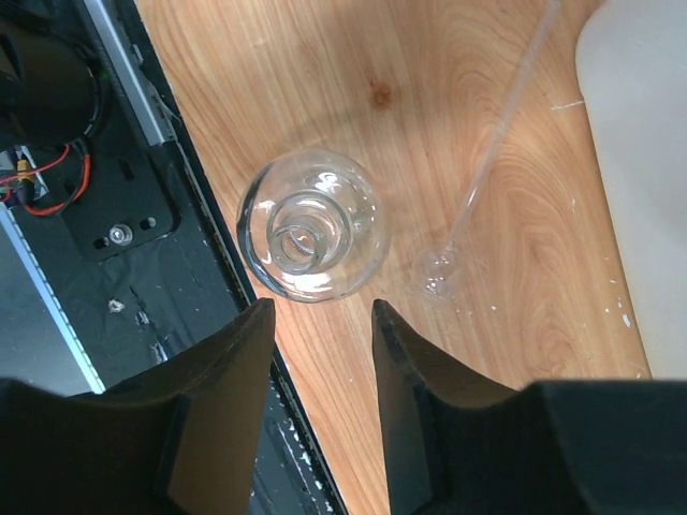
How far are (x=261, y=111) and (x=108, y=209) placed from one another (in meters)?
0.114

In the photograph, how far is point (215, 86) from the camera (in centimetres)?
24.4

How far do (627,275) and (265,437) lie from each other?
0.255 metres

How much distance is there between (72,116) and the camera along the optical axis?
8.72 inches

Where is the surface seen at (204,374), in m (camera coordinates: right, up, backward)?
(-0.026, -0.023, -0.081)

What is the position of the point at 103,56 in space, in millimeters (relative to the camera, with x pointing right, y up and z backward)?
(-138, 116, -241)

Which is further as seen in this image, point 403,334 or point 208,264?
point 208,264

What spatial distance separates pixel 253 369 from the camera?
0.113 meters

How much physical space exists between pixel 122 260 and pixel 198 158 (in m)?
0.084

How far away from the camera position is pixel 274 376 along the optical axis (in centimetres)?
28.5

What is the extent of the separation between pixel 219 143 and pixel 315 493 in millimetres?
251

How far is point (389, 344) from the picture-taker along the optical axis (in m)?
0.103

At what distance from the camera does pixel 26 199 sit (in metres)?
0.266

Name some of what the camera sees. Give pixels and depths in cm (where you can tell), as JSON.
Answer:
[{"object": "black base rail", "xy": [118, 215], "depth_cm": 25.9}, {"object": "round clear glass flask", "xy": [311, 225]}, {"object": "thin glass tube", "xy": [487, 161]}]

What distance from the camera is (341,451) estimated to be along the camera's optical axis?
29.0 cm

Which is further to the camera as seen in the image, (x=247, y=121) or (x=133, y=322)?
(x=133, y=322)

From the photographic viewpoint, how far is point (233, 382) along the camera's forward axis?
0.303 ft

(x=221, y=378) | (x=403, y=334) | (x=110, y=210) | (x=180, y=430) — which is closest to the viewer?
(x=180, y=430)
